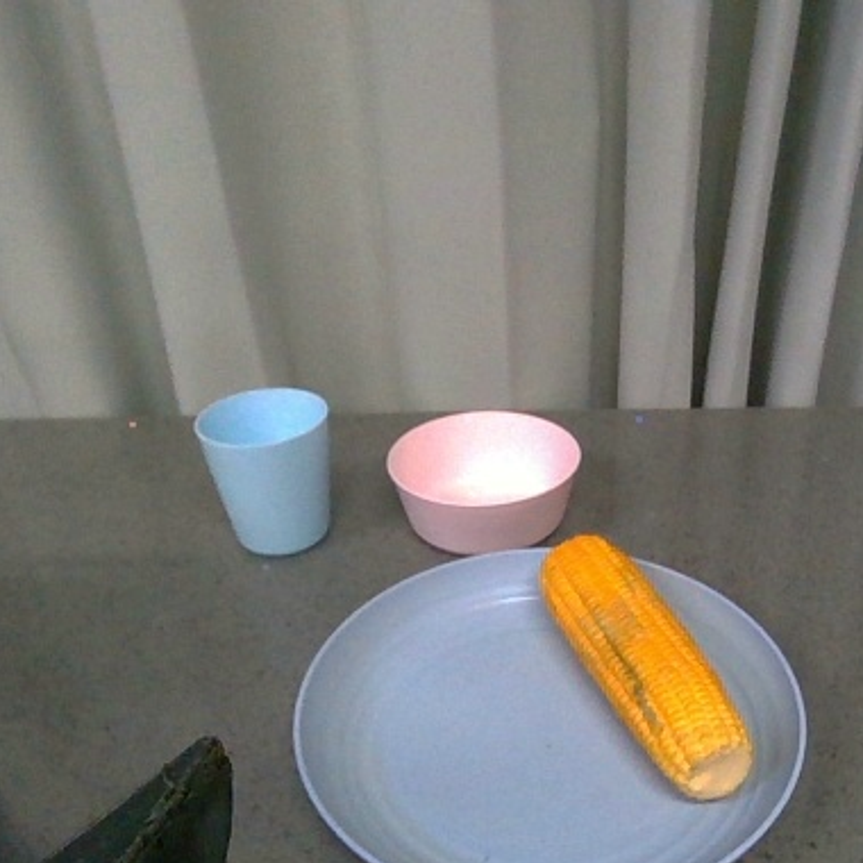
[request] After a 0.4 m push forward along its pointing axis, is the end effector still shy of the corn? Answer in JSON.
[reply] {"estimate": false}
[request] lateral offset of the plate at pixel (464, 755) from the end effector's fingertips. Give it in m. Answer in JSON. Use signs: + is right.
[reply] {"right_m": -0.037}
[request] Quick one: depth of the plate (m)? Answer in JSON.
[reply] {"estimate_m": 0.410}
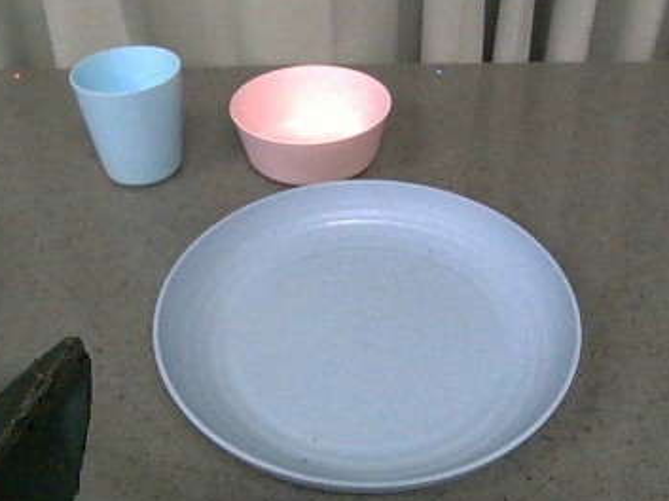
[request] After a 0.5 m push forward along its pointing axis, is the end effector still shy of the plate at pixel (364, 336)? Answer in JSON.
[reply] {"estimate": false}
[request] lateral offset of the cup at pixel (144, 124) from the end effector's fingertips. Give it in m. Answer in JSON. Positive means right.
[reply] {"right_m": -0.142}
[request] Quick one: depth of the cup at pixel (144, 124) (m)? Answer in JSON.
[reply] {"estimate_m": 0.519}
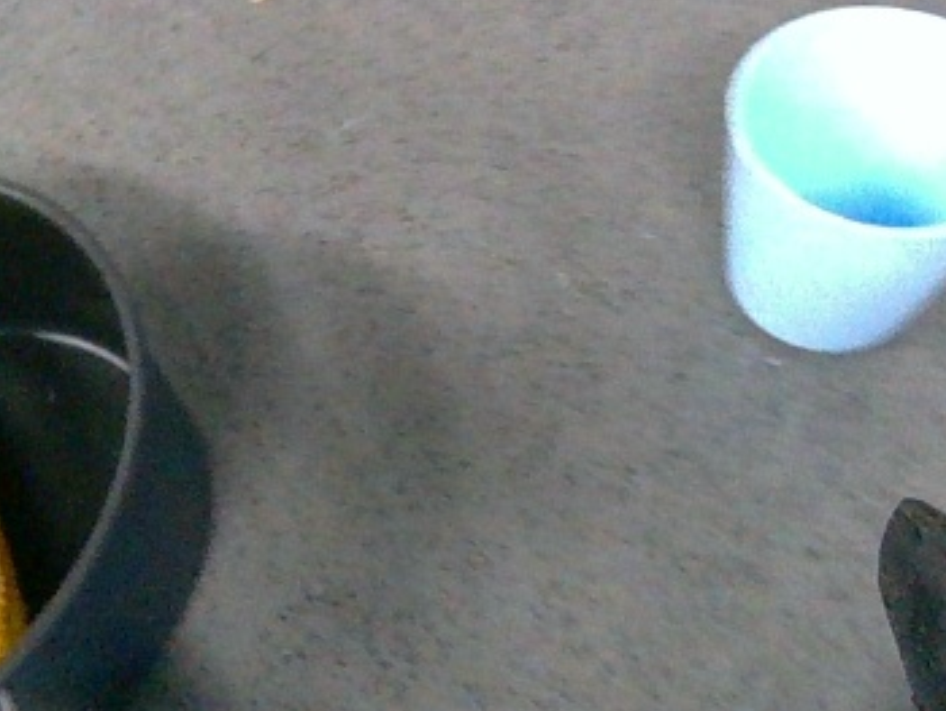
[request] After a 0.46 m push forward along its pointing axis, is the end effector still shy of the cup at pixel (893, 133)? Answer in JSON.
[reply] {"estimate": false}
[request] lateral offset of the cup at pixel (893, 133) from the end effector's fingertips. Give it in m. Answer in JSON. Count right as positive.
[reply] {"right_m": 0.152}
